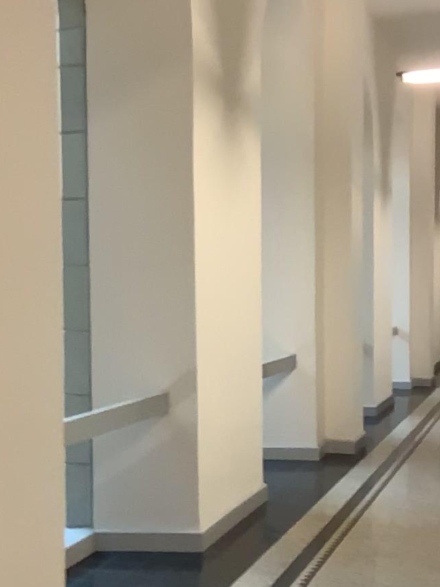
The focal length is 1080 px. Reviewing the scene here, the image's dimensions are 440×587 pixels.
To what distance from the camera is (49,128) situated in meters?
3.89

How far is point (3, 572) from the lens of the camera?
348 cm

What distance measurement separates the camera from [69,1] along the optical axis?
400 centimetres

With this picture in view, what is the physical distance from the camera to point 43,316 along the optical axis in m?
3.80

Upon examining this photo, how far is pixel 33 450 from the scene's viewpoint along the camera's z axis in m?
3.72

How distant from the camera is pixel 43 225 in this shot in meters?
3.78
